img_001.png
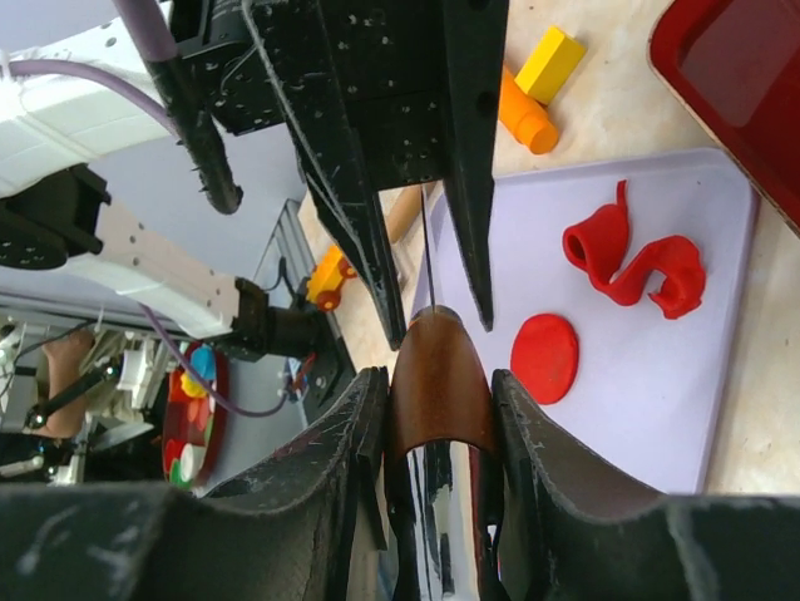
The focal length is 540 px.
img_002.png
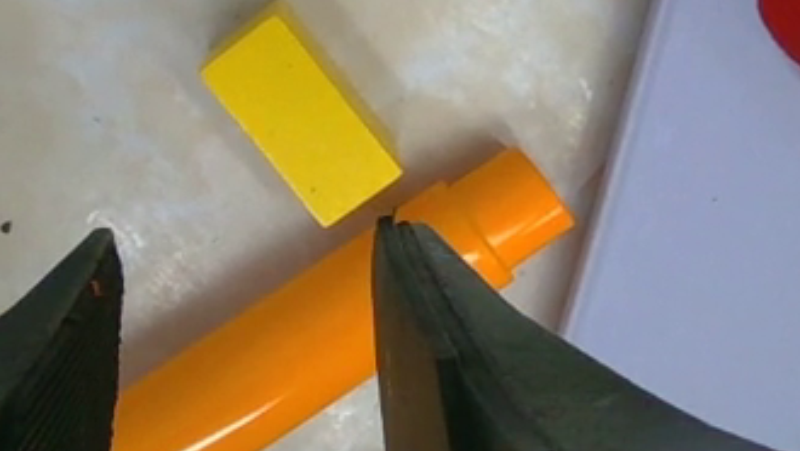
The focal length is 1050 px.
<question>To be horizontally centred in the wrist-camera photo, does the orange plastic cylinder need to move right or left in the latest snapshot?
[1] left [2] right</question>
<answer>2</answer>
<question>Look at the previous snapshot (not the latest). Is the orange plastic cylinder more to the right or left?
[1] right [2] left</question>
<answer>1</answer>
